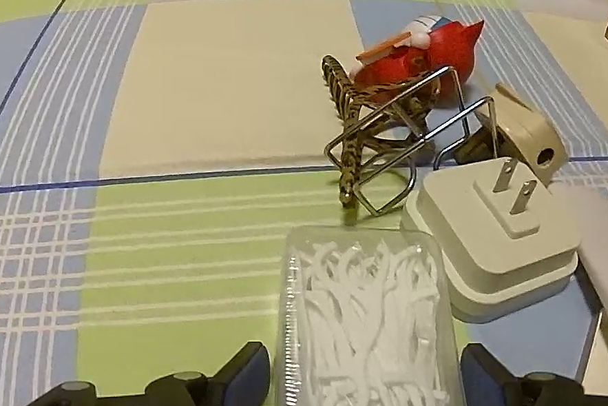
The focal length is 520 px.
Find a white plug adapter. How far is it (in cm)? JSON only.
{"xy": [507, 240], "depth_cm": 19.3}
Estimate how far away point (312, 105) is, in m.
0.268
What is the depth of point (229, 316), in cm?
18.5
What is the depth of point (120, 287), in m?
0.183
